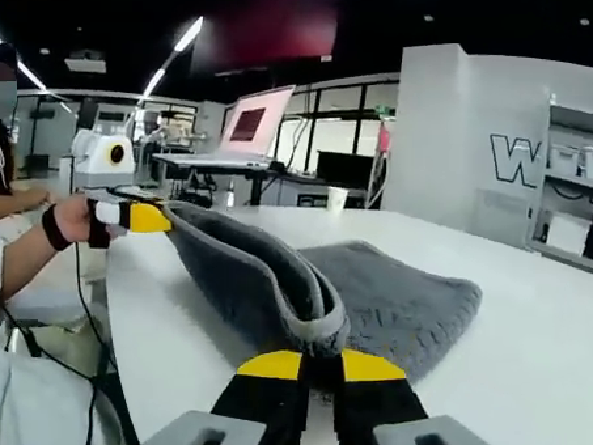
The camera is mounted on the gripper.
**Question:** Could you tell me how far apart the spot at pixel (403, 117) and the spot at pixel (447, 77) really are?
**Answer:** Roughly 0.68 metres in a straight line.

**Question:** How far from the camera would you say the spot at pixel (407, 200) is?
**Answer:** Around 2.75 metres.

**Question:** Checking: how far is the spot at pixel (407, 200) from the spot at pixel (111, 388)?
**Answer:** Just about 2.90 metres.

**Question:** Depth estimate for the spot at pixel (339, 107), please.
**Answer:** That's 4.25 metres.

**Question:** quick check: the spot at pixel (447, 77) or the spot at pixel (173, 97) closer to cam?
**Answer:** The spot at pixel (447, 77) is closer.

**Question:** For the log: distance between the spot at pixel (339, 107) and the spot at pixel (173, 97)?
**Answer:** Best guess: 4.07 metres.

